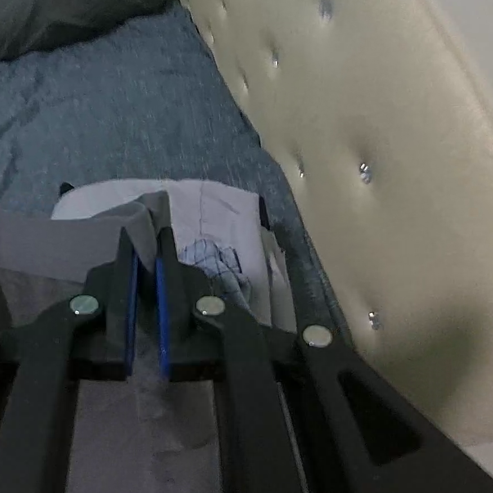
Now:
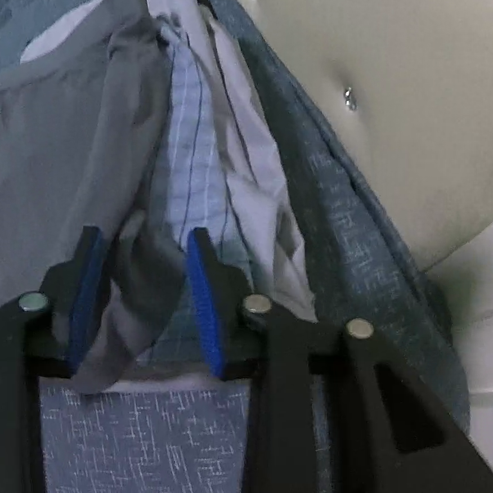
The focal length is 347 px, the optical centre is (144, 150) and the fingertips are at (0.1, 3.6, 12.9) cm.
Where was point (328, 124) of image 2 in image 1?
[347, 327]
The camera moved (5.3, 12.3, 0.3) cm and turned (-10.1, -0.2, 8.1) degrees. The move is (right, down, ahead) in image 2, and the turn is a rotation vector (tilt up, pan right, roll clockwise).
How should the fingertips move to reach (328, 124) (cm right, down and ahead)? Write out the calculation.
In image 1: (347, 327)
Lens distortion: too large to triangulate
Depth by eye ~ 29.0 cm
Right of the camera ~ 17.1 cm
Down from the camera ~ -2.4 cm
Offset = (right, down, depth) - fingertips = (17.1, -2.4, 29.0) - (0.1, 3.6, 12.9) = (17.0, -6.0, 16.1) cm
Is that point where the fingertips would close? no
